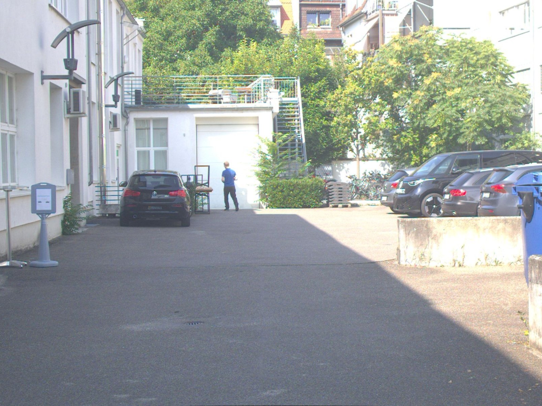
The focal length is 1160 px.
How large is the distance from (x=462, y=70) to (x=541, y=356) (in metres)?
43.9

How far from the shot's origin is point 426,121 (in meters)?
51.0

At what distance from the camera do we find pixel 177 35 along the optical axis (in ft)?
246

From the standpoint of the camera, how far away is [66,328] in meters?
11.7

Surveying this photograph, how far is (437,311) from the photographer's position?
1198cm

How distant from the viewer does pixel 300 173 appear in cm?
5110

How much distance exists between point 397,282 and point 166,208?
584 inches

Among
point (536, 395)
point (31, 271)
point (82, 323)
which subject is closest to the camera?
point (536, 395)

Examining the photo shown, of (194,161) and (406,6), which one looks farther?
(406,6)

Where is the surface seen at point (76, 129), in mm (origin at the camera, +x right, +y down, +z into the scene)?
(-4150, -1573, 24795)

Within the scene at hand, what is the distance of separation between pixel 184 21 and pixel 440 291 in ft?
210

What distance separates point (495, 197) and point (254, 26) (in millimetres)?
50309

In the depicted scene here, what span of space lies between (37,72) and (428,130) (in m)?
33.3

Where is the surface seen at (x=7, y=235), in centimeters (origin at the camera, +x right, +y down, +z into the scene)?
(-395, 49, 1743)

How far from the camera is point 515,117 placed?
4797 centimetres

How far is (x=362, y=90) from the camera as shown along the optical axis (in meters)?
51.0

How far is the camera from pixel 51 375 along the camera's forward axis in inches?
345

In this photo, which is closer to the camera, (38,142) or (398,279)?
(398,279)

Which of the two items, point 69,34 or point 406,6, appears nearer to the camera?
point 69,34

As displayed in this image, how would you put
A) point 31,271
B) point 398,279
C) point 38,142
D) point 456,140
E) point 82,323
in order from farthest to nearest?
point 456,140 → point 38,142 → point 31,271 → point 398,279 → point 82,323

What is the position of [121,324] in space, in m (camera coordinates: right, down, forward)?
(-1.51, 1.23, 11.75)

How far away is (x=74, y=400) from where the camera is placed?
25.4ft

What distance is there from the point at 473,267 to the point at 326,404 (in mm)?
8869
